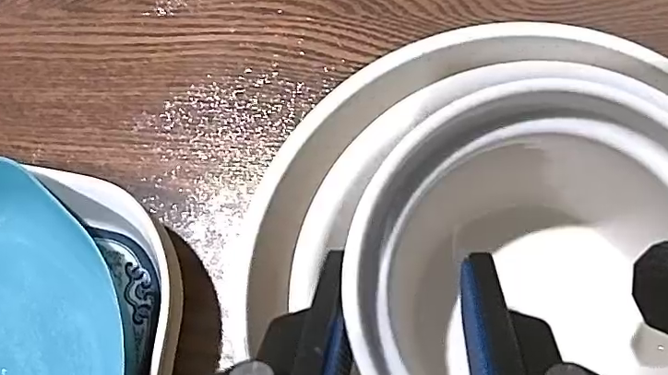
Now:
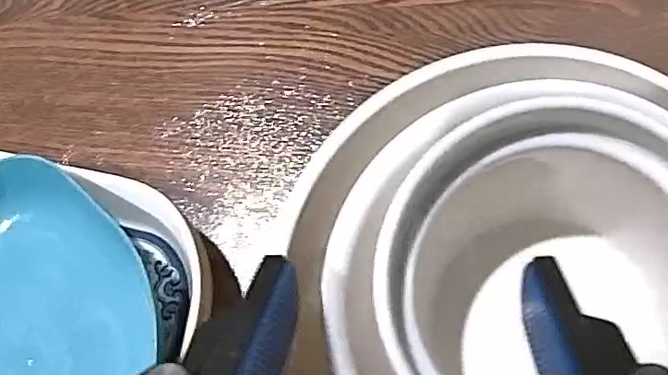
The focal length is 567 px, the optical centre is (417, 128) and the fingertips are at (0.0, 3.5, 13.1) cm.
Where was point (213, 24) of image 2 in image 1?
[184, 12]
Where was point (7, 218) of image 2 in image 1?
out of view
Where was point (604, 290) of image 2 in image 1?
[587, 284]
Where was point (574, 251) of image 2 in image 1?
[560, 242]
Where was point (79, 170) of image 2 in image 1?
[46, 171]
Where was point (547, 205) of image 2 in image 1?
[537, 193]
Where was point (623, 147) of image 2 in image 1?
[616, 132]
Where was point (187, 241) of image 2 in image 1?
[156, 241]
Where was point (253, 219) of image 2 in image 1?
[225, 215]
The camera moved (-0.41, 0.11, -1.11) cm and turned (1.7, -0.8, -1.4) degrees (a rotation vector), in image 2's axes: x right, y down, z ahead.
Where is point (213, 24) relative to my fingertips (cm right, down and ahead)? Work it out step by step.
Same point in image 1: (184, 12)
Lens distortion: too large to triangulate
Depth ≈ 23.5 cm
Right of the camera ≈ -9.0 cm
Down from the camera ≈ -4.6 cm
From the fingertips = (right, down, depth) - fingertips = (-9.0, -4.6, 23.5) - (0.0, 3.5, 13.1) = (-9.0, -8.1, 10.4) cm
Is that point where the fingertips would close? no
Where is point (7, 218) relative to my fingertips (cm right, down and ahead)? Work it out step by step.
Same point in image 1: out of view, so can't triangulate
Depth ≈ 16.9 cm
Right of the camera ≈ -15.3 cm
Down from the camera ≈ 3.4 cm
From the fingertips = (right, down, depth) - fingertips = (-15.3, 3.4, 16.9) - (0.0, 3.5, 13.1) = (-15.3, -0.1, 3.8) cm
Is that point where the fingertips would close? no
